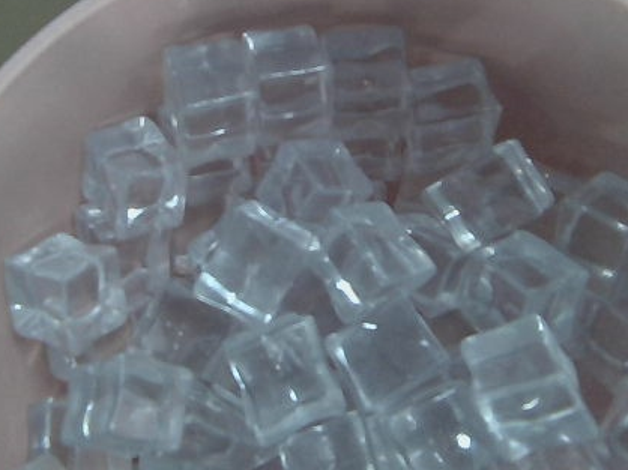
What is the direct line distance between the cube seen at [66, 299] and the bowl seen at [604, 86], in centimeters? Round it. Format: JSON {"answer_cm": 14}
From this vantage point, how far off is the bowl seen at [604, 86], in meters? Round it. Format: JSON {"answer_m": 0.16}
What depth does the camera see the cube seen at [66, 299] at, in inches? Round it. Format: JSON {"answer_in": 7}
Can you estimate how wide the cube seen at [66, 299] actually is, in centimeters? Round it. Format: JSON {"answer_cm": 3}
